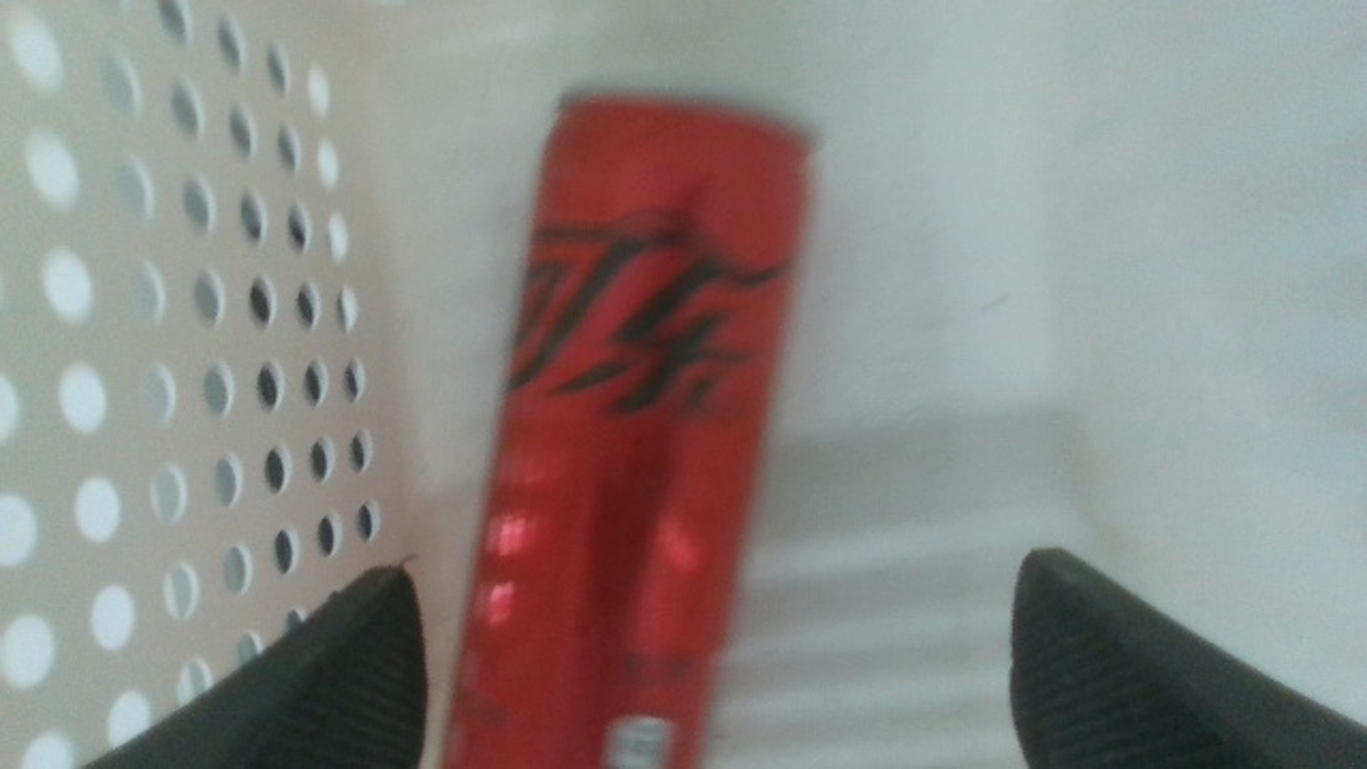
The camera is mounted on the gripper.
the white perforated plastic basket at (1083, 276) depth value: 222 millimetres
